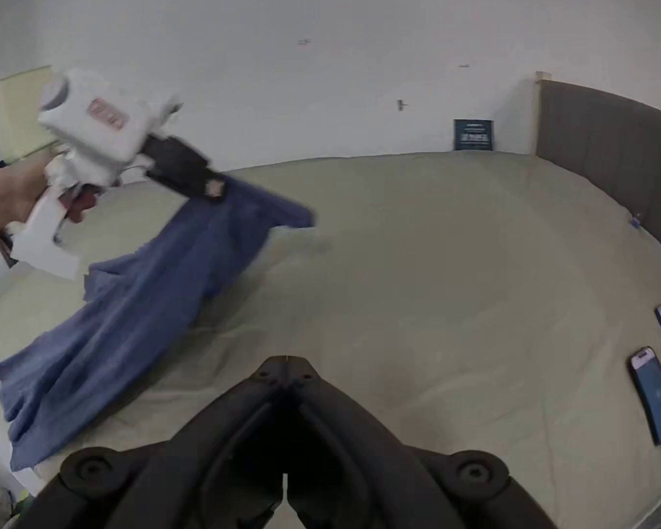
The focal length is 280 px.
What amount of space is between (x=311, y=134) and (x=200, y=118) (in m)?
0.494

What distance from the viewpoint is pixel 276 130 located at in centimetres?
100.2

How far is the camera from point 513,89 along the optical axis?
2.670ft

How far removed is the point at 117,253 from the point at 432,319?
2.352 feet

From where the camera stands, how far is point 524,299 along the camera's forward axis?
35.3 centimetres

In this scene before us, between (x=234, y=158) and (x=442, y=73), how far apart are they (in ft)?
3.038

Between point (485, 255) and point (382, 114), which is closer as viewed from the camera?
point (485, 255)

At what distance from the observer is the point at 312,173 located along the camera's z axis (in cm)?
88.0

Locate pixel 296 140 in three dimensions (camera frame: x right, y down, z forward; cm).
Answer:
(-12.6, -49.3, 102.5)

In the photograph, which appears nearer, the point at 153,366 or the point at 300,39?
the point at 153,366

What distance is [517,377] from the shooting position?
0.265 metres

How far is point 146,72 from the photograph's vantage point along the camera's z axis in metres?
0.834

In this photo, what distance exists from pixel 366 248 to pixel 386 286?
107 mm

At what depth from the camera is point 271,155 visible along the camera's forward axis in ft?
3.498

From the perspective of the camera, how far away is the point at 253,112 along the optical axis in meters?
0.960

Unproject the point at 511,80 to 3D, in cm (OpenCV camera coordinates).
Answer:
(76.2, -69.4, 79.3)

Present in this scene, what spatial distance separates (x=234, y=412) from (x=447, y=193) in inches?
27.53

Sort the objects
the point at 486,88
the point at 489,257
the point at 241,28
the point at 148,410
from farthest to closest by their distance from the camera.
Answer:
the point at 486,88, the point at 241,28, the point at 489,257, the point at 148,410

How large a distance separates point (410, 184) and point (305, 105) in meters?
0.545

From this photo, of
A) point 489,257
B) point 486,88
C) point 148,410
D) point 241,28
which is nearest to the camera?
point 148,410

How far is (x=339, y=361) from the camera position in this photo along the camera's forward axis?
12.61 inches

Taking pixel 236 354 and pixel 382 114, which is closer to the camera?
pixel 236 354

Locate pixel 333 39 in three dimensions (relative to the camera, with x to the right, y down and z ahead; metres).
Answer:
(0.041, -0.808, 0.781)
